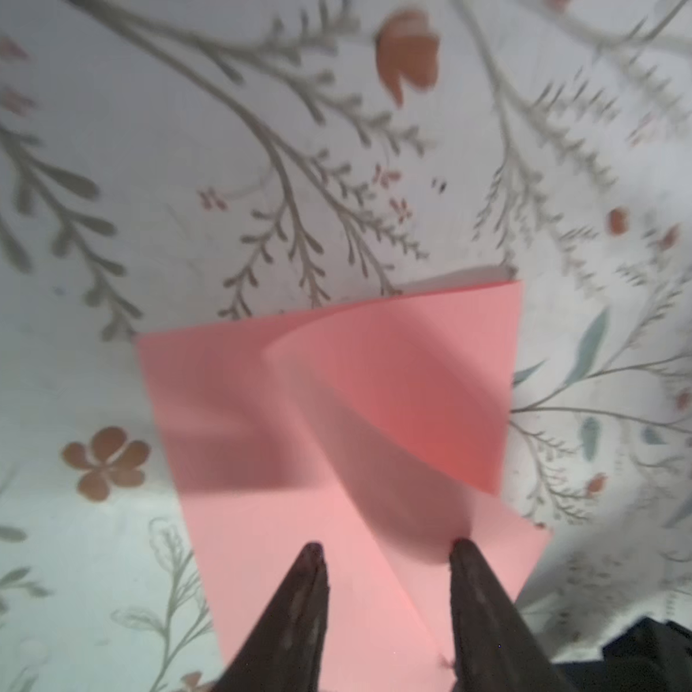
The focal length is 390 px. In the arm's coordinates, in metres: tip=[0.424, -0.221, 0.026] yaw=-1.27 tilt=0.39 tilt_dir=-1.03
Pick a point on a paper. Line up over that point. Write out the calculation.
Paper: at (331, 419)
Going straight down, the gripper lands at: (360, 495)
Gap right in the picture ≈ -0.007 m
Gap up in the picture ≈ 0.026 m
Picture right, in the arm's axes = (cos(yaw), sin(yaw)) = (cos(-1.27), sin(-1.27)) = (0.296, -0.955)
Picture up, in the arm's axes = (-sin(yaw), cos(yaw)) = (0.955, 0.296)
Move = gap right * picture right + gap up * picture up = -0.007 * (0.296, -0.955) + 0.026 * (0.955, 0.296) = (0.023, 0.014) m
Goal = tip + move = (0.424, -0.221) + (0.023, 0.014) = (0.447, -0.207) m
Length of the move = sqrt(0.023^2 + 0.014^2) = 0.027 m
Already lined up (within 0.02 m)? 0.027 >= 0.02, so no
